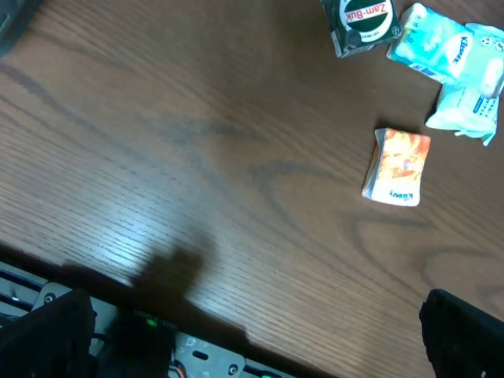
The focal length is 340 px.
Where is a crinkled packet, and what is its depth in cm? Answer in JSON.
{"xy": [402, 147], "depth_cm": 33.6}
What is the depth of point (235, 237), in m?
0.349
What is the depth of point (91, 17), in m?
0.311
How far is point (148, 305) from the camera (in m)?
0.338
